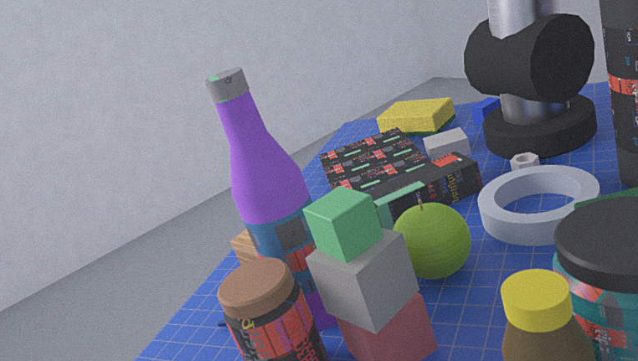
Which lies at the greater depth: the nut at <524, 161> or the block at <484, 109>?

The block

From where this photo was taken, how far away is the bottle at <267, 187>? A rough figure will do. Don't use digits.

Forty-one centimetres

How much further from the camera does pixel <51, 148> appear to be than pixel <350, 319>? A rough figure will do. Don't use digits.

Two hundred twenty-seven centimetres

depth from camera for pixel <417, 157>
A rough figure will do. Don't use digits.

Sixty-seven centimetres

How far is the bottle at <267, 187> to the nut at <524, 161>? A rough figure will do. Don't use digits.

Thirty-four centimetres

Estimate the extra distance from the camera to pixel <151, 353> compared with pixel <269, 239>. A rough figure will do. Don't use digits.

Nine centimetres

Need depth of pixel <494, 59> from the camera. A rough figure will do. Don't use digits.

Sixty centimetres

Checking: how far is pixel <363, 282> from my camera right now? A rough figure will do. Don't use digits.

Thirty-five centimetres

